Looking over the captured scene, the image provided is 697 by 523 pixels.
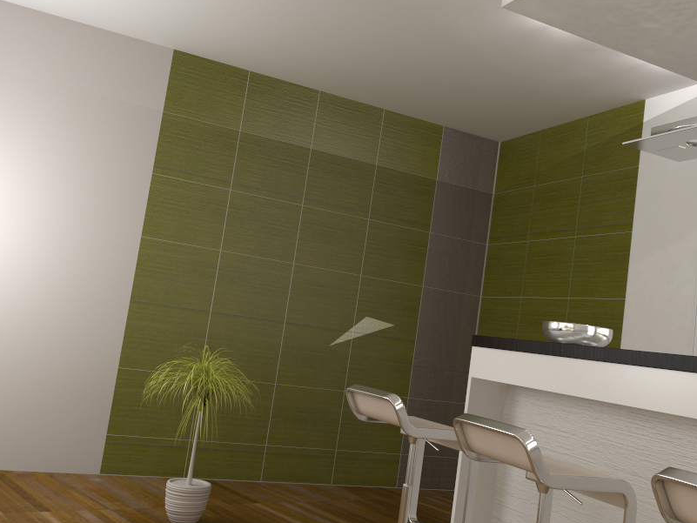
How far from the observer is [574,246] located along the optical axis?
5099 mm

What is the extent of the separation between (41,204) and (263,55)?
1.65m

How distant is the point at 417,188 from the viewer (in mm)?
5825

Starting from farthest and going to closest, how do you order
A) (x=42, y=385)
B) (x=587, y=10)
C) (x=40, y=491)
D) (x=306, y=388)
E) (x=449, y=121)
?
(x=449, y=121) > (x=306, y=388) > (x=42, y=385) > (x=40, y=491) > (x=587, y=10)

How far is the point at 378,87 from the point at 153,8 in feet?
5.12

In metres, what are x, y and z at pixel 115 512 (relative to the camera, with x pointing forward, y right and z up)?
(4.01, -1.19, -1.28)

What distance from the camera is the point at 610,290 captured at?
4720 millimetres

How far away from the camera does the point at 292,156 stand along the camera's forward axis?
17.8 feet

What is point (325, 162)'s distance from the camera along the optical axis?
18.1ft

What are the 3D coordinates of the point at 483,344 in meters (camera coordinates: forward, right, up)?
(3.52, 0.62, -0.38)

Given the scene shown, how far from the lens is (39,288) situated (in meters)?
4.76

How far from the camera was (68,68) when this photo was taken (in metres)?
4.86

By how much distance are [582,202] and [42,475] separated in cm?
378

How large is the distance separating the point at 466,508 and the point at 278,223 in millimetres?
2819

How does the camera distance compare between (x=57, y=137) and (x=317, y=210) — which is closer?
(x=57, y=137)

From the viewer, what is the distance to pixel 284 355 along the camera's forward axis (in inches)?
211

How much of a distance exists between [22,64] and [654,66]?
12.2 feet

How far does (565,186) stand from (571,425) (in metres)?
2.49

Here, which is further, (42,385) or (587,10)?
(42,385)

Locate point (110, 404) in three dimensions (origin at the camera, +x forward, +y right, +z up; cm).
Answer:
(490, -148, -89)

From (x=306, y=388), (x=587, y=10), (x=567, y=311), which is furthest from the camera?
(x=306, y=388)

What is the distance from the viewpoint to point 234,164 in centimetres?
526
